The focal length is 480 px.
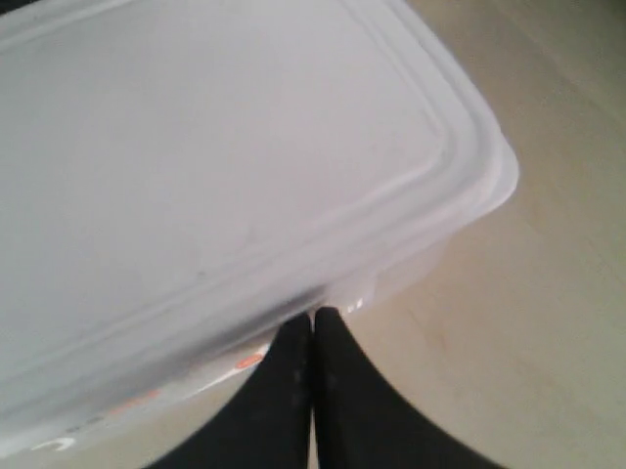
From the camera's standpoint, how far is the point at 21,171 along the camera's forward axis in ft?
0.470

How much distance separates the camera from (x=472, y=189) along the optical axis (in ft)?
0.422

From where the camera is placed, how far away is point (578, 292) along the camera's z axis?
16.3 cm

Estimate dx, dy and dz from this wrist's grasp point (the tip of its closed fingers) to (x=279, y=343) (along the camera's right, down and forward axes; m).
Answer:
(-0.006, -0.006, -0.024)

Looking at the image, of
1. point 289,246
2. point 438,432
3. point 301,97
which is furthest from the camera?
point 301,97

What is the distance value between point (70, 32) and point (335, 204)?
0.116 meters

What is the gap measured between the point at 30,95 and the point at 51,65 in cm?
1.3

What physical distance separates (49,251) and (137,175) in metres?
0.031

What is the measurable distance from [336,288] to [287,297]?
1.3cm

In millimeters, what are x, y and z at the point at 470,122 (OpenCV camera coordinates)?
(46, -26, 139)

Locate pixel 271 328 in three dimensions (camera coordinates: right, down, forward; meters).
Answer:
(-0.010, 0.029, 0.121)

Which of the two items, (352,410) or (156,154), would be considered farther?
(156,154)

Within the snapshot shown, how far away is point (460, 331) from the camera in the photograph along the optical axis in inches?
6.33

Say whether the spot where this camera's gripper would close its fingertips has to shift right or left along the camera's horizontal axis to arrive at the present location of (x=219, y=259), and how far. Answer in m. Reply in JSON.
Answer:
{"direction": "left", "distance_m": 0.023}

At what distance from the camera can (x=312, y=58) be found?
0.158 metres

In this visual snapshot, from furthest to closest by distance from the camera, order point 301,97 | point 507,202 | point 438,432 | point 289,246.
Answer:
point 507,202 → point 301,97 → point 289,246 → point 438,432

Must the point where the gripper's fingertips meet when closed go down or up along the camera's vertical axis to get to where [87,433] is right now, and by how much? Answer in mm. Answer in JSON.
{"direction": "down", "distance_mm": 34}

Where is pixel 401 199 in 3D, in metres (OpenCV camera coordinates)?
(0.024, -0.004, 0.130)

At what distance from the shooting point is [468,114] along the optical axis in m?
0.141

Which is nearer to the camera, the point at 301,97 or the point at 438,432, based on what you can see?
the point at 438,432

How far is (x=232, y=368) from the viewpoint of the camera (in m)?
0.149

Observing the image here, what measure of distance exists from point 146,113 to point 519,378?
142 mm

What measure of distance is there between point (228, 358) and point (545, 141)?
0.150 meters

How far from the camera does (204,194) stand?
0.135 m

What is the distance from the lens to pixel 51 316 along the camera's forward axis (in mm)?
123

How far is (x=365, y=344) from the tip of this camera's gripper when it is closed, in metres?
0.046
